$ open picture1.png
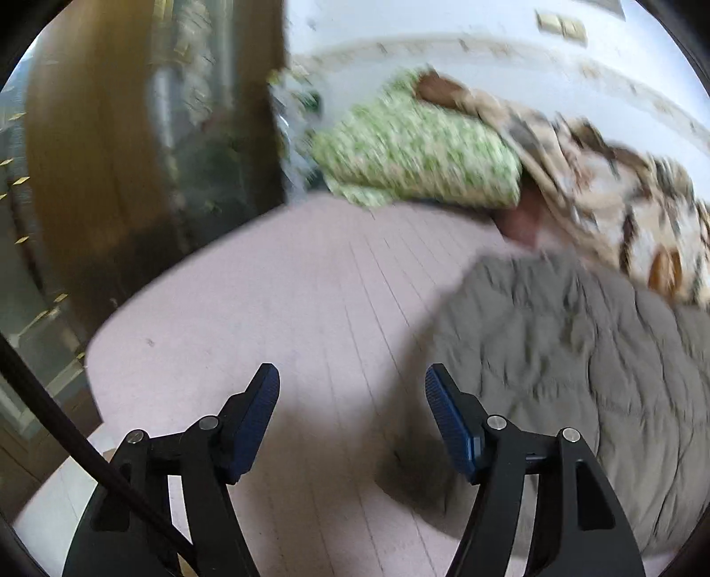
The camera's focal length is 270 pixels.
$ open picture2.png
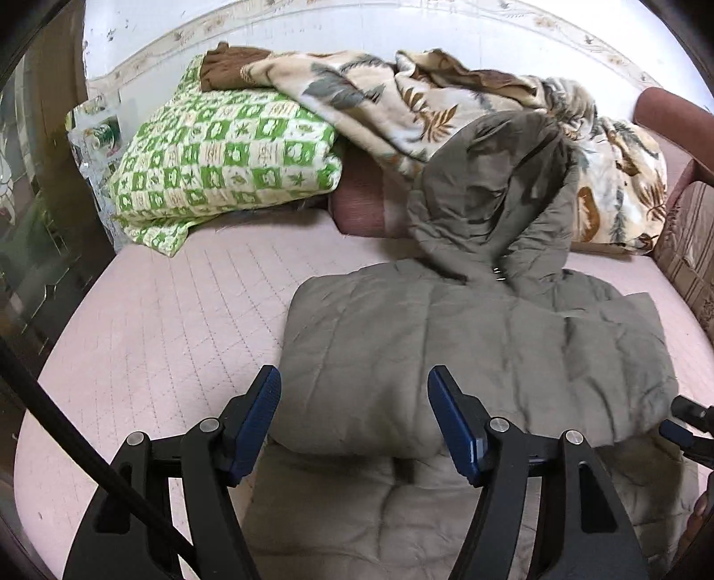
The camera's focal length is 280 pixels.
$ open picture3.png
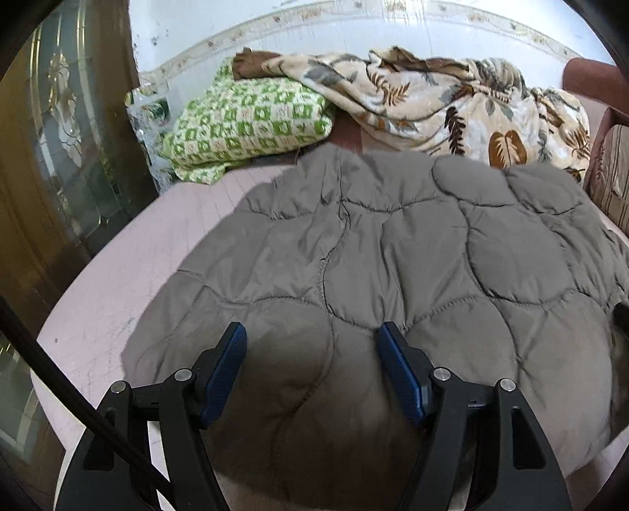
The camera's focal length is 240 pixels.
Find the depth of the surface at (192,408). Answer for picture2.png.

23.3 cm

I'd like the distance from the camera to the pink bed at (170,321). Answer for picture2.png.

32.0 cm

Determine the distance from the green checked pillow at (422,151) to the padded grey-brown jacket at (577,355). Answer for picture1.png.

51.4 cm

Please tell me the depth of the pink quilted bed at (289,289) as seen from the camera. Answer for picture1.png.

39.0 cm

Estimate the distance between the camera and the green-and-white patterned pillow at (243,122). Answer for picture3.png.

48.8 cm

